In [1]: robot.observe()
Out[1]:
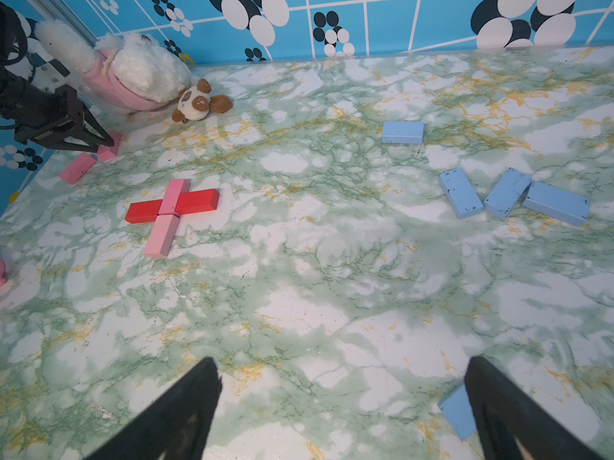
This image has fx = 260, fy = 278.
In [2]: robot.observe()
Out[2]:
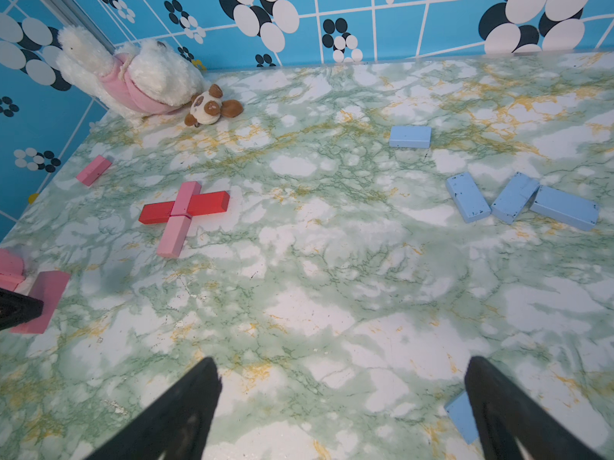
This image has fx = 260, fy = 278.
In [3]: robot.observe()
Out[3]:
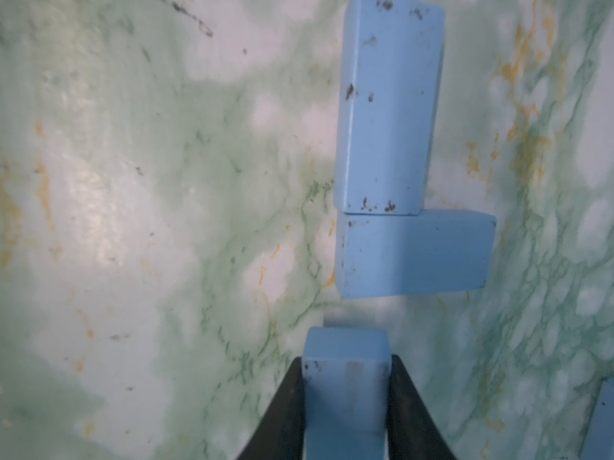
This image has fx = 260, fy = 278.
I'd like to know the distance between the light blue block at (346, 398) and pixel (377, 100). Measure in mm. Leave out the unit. 90
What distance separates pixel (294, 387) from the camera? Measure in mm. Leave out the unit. 80
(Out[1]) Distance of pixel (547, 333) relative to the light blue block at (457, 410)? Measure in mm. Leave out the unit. 118
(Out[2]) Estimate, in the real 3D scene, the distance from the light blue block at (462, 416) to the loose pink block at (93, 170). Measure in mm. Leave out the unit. 688
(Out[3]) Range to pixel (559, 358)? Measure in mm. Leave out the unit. 137
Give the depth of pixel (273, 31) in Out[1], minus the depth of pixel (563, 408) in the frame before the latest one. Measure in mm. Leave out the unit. 339
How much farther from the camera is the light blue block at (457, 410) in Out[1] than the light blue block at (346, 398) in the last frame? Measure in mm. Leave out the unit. 139
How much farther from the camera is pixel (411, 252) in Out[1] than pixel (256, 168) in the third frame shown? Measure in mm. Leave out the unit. 211
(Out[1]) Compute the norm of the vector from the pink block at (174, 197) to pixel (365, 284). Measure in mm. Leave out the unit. 329
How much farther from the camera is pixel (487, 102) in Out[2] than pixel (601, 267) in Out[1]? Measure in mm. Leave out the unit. 135
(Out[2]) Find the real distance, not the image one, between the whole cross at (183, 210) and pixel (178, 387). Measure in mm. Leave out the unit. 387
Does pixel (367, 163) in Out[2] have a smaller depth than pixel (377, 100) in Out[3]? No
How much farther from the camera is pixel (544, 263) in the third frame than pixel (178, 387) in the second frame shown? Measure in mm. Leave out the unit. 31
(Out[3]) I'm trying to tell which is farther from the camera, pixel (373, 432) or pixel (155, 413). pixel (155, 413)
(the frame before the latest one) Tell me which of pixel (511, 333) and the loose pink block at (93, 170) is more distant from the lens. loose pink block at (93, 170)
